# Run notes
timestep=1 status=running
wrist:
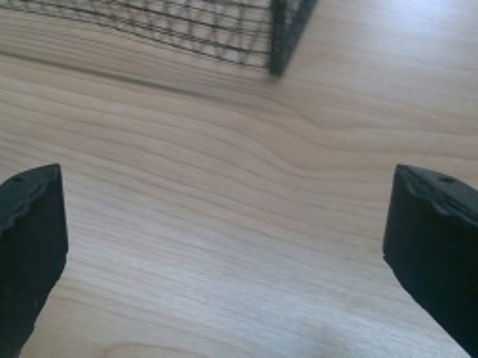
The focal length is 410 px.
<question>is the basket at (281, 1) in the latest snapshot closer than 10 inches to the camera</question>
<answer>Yes.</answer>
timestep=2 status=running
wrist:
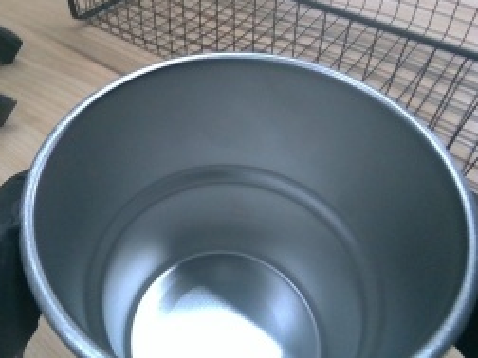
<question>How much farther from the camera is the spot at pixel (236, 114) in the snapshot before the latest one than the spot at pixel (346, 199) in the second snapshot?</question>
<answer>3.8 inches.</answer>
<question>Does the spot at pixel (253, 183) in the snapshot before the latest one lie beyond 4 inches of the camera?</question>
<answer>Yes.</answer>
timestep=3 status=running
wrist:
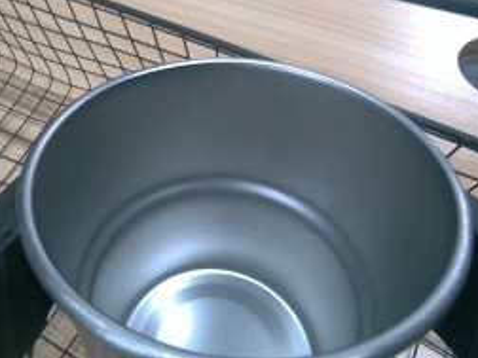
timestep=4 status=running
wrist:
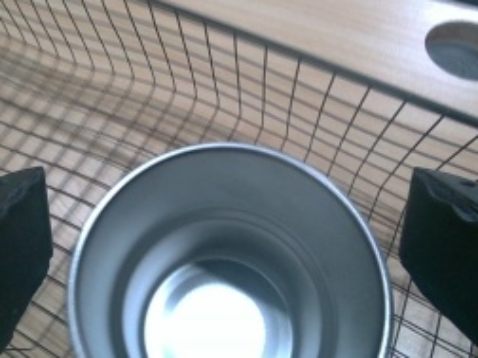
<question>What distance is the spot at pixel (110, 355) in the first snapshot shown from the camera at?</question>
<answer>5.3 inches.</answer>
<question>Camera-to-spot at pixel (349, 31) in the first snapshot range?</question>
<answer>9.2 inches.</answer>
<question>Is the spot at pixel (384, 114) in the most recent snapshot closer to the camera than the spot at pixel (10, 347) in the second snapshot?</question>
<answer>No.</answer>
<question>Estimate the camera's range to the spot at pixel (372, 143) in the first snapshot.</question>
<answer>7.4 inches.</answer>
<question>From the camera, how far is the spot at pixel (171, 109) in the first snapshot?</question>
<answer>7.9 inches.</answer>
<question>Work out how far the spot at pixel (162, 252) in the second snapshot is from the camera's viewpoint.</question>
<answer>4.7 inches.</answer>
